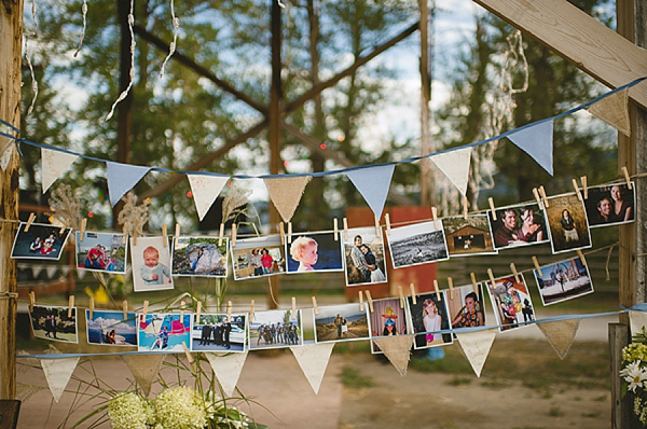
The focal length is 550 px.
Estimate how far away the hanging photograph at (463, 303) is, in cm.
218.9
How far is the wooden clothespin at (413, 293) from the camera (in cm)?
217.4
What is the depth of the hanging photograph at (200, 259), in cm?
216.4
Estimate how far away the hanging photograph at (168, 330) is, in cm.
212.9
